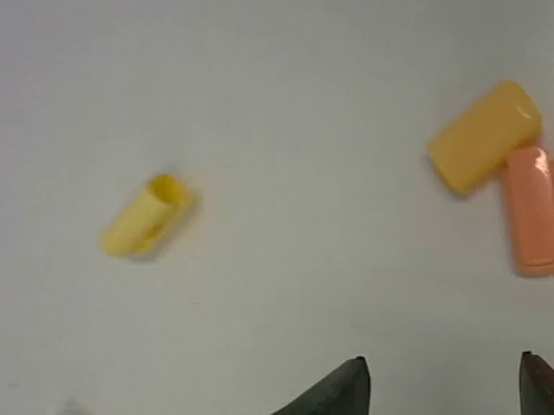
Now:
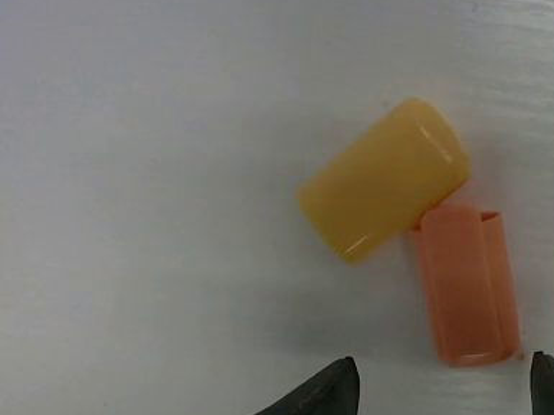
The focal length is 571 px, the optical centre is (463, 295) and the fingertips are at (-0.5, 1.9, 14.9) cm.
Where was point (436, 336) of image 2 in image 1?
[514, 247]
